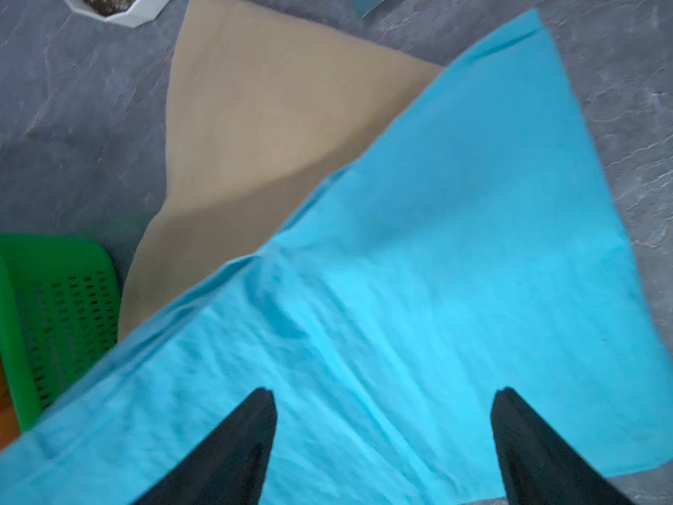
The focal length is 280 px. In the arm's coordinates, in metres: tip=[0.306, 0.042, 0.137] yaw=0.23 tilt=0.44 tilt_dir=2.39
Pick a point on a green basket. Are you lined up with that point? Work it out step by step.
Green basket: pixel (49, 277)
Spot straight below the gripper: (420, 302)
Error right in the picture: about -0.306 m
Error up in the picture: about 0.011 m
Picture right, in the arm's axes = (cos(yaw), sin(yaw)) = (cos(0.23), sin(0.23)) = (0.974, 0.228)
Picture up, in the arm's axes = (-sin(yaw), cos(yaw)) = (-0.228, 0.974)
Move = error right * picture right + error up * picture up = -0.306 * (0.974, 0.228) + 0.011 * (-0.228, 0.974) = (-0.301, -0.059) m
Goal = tip + move = (0.306, 0.042) + (-0.301, -0.059) = (0.005, -0.017) m
Length of the move = sqrt((-0.301)^2 + (-0.059)^2) = 0.307 m
Lined up (within 0.02 m)? 0.307 >= 0.02, so no
